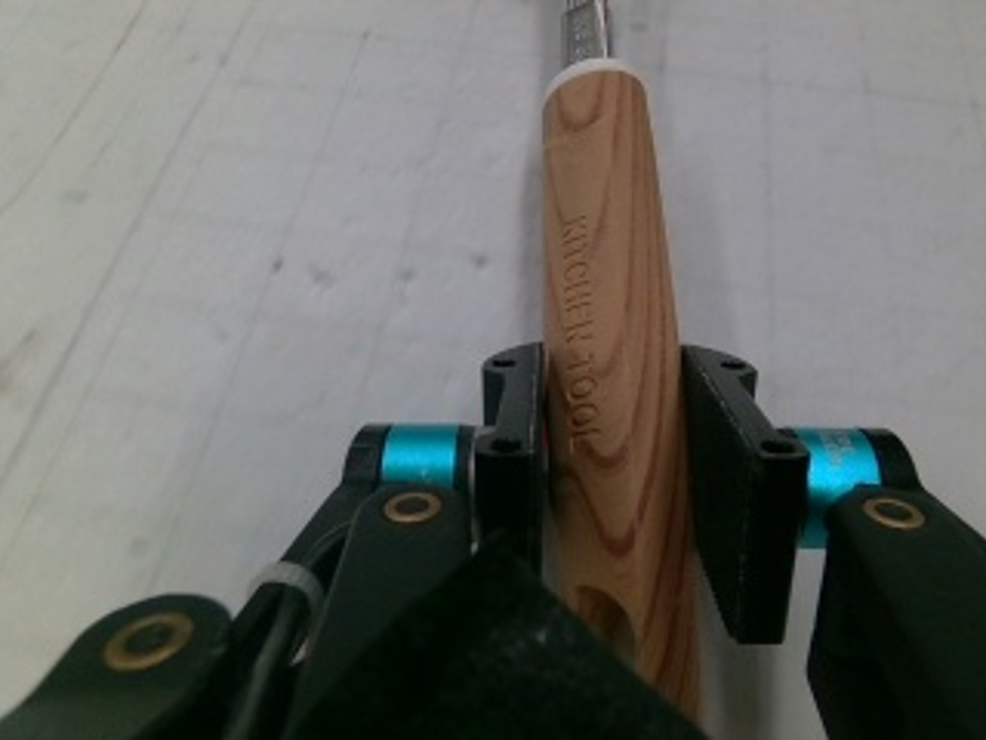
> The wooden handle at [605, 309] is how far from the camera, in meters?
The depth is 0.089 m.
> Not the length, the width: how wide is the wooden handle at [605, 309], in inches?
0.7 in, roughly.
